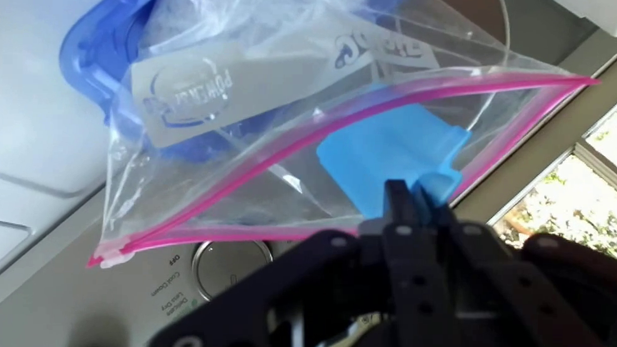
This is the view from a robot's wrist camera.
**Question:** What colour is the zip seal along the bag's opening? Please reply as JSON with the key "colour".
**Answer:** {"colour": "pink"}

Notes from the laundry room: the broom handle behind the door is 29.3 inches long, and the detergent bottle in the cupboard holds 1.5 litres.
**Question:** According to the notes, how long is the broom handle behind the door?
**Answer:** 29.3 inches

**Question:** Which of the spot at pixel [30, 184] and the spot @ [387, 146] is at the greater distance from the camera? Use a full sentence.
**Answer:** Between the spot at pixel [30, 184] and the spot @ [387, 146], the more distant from the lens is the spot at pixel [30, 184].

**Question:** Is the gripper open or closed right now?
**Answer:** The gripper looks closed.

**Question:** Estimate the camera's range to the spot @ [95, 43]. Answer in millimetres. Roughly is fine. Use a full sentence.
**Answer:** The distance from the camera to the spot @ [95, 43] is 239 millimeters.

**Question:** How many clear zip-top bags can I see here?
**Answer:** Just one

